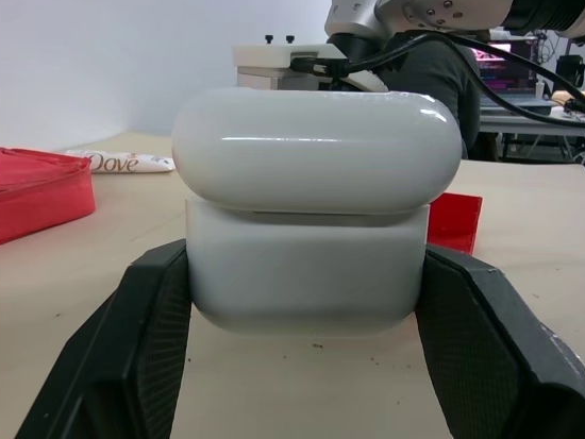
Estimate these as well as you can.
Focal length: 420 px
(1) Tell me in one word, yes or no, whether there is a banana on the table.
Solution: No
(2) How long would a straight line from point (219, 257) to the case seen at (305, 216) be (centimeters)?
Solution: 1.8
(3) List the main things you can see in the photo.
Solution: There is a glossy white case in a gripper, a red zippered pouch, a white Dove package, a red object, part of a robot arm, a cable, a person and a laptop.
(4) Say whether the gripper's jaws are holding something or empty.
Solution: The jaws are holding a glossy white object.
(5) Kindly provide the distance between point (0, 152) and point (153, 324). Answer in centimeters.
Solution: 53.6
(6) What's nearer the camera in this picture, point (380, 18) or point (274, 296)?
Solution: point (274, 296)
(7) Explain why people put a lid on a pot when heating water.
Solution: A lid traps heat and steam, so the water boils faster and uses less energy.
